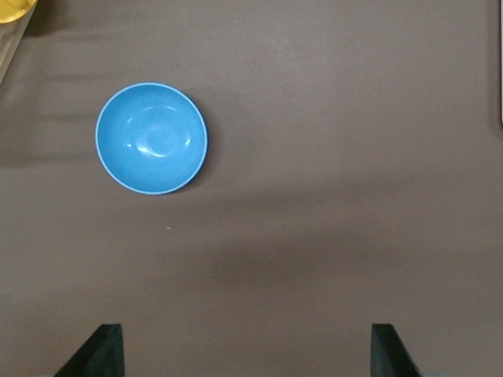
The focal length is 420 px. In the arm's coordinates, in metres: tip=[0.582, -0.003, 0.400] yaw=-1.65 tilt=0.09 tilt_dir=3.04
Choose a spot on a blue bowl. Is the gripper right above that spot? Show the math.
Blue bowl: pixel (149, 128)
Going straight down, the gripper lands at: (268, 168)
Offset right in the image ≈ -0.151 m
Offset up in the image ≈ 0.057 m
Image right, in the arm's axes = (cos(yaw), sin(yaw)) = (cos(-1.65), sin(-1.65)) = (-0.079, -0.997)
Image up, in the arm's axes = (-sin(yaw), cos(yaw)) = (0.997, -0.079)
Move = offset right · image right + offset up · image up = -0.151 · (-0.079, -0.997) + 0.057 · (0.997, -0.079) = (0.069, 0.146) m
Target = tip + move = (0.582, -0.003) + (0.069, 0.146) = (0.651, 0.143) m
Distance to move = √(0.069² + 0.146²) = 0.161 m
Lined up (within 0.02 m)? 0.161 ≥ 0.02, so no
